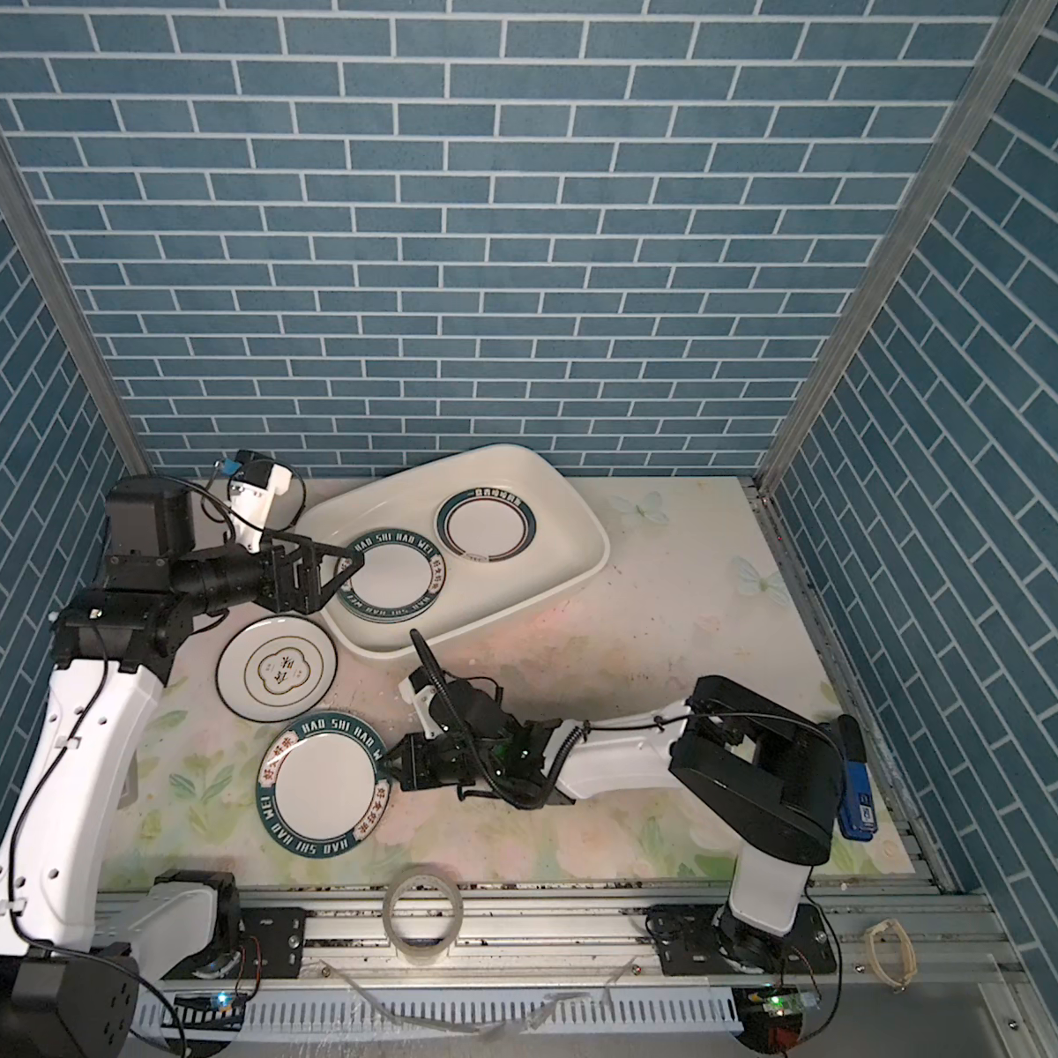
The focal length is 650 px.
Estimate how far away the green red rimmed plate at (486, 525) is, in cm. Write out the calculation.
Physical span ≈ 18.1 cm
Endpoints: (435, 525), (538, 525)
Apparent span = 538 - 435 = 103 px
Depth = focal length * physical span / apparent span = 650 * 18.1 / 103 = 114.2 cm
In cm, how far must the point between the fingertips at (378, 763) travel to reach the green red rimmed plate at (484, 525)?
47.4
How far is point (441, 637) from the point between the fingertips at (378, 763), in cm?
18.8
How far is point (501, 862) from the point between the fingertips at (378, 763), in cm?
19.6
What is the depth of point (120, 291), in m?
0.972
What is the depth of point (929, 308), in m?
0.877
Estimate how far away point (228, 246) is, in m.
0.924
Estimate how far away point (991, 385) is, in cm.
77.5
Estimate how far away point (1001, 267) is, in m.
0.761
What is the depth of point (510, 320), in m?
1.012
